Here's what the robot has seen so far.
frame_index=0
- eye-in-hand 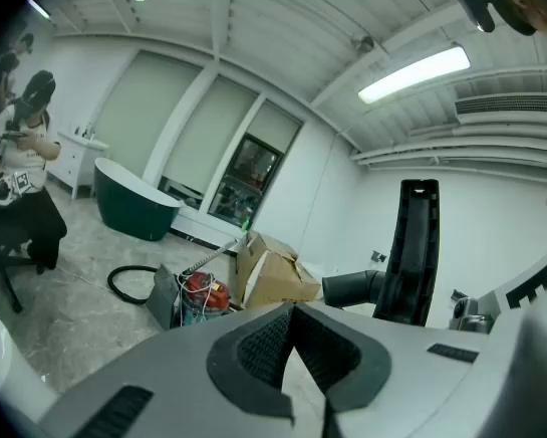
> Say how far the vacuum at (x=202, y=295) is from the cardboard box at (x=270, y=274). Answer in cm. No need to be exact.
approx. 66cm
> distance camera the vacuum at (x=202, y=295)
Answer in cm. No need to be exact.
approx. 79cm
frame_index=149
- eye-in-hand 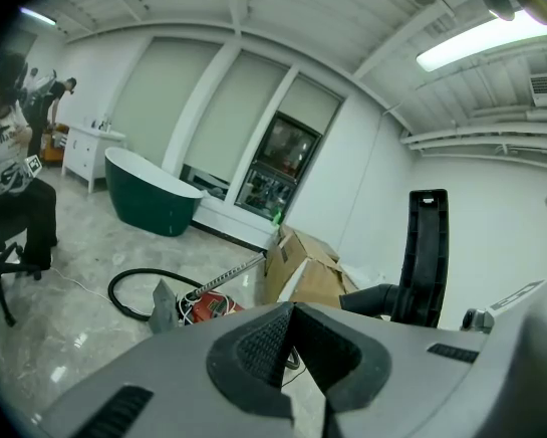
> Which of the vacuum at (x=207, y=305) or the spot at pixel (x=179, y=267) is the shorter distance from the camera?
the vacuum at (x=207, y=305)
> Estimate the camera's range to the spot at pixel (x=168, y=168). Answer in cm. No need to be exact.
approx. 182cm
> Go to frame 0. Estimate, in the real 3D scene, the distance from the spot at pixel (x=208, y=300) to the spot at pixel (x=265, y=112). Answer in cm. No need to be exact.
approx. 271cm
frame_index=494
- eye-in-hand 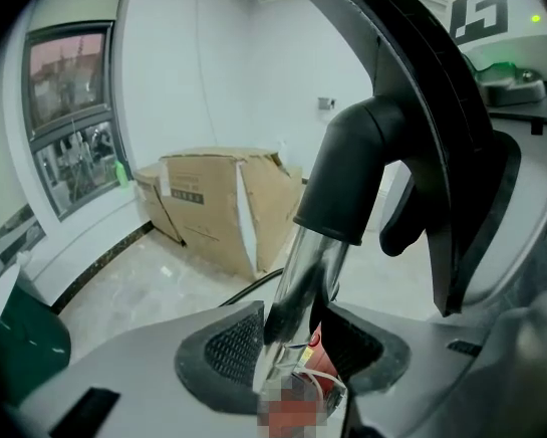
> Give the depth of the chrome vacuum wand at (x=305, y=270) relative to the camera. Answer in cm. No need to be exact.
approx. 8cm
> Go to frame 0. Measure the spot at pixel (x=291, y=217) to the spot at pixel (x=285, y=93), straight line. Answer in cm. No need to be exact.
approx. 209cm
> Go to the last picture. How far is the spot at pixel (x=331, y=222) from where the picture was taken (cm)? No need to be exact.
approx. 8cm
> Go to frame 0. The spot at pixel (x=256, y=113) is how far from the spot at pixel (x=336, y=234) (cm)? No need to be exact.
approx. 255cm
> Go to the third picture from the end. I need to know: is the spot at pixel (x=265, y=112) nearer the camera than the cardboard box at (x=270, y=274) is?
no
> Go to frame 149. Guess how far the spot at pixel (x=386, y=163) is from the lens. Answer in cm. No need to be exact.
approx. 185cm
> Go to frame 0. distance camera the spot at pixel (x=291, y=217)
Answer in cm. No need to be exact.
approx. 250cm
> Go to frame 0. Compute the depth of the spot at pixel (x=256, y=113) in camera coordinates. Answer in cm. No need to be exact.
approx. 218cm
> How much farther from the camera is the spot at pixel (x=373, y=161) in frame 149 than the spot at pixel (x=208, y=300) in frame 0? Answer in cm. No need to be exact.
106cm
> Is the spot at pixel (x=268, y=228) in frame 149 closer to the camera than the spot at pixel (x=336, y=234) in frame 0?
yes
